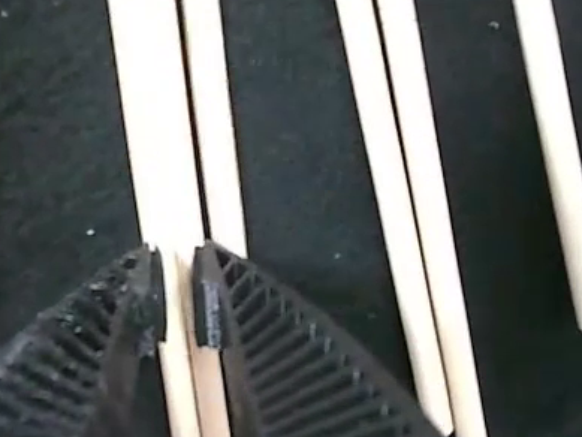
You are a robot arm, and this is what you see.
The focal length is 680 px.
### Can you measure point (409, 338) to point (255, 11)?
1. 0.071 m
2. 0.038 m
1.

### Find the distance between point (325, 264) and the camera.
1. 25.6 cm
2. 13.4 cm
2.

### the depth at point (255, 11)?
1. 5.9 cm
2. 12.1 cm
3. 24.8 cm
2.

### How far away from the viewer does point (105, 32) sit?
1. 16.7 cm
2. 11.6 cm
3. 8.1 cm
2.

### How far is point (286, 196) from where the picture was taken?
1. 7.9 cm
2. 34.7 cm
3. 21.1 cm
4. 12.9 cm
4.

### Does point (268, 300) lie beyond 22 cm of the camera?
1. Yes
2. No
2.

